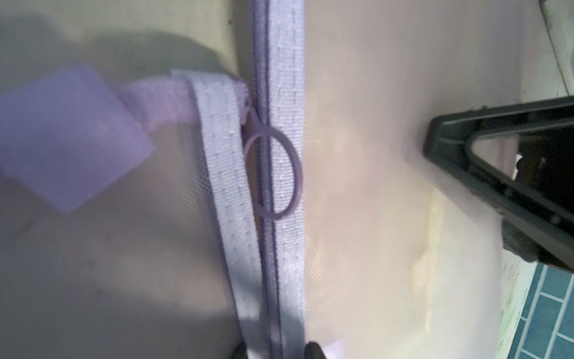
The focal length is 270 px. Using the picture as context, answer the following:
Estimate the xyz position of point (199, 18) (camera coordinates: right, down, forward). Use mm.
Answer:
(-21, -35, 65)

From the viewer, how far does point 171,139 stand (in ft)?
0.216

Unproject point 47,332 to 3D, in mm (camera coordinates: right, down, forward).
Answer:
(-56, 33, 58)

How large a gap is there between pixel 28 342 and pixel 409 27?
14.1 centimetres

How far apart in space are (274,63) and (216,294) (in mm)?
67

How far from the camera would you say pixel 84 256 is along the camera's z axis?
0.197ft

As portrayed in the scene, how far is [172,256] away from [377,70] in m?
0.086

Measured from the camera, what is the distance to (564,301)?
0.553 m

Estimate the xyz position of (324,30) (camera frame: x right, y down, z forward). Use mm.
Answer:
(11, -41, 82)

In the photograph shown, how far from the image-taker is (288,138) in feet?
0.260

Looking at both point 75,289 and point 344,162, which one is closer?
point 75,289

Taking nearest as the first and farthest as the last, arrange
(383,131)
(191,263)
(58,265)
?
(58,265)
(191,263)
(383,131)

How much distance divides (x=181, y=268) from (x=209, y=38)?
0.058 meters

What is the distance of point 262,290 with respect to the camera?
91 mm

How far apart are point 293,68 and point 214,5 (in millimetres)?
24

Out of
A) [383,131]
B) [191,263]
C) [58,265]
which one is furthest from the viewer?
[383,131]

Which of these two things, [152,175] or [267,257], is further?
[267,257]

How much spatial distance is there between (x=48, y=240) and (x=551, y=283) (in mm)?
815

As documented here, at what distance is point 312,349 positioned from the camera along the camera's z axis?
0.276 ft

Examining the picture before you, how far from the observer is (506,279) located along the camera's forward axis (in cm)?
36.5

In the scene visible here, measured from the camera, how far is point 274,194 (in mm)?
84

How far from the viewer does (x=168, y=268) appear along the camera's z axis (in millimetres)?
73

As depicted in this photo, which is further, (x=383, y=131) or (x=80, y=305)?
(x=383, y=131)
